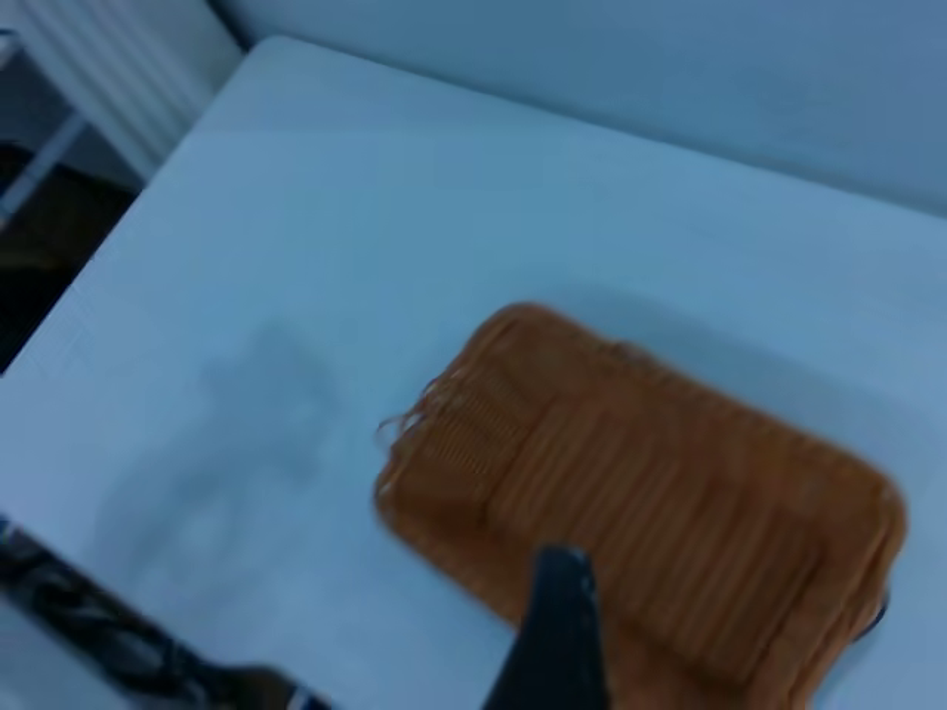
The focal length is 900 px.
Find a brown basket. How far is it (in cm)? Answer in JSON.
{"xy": [666, 474], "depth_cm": 65.5}
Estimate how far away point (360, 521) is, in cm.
75.0
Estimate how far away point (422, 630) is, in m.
0.69
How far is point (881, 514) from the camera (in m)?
0.51
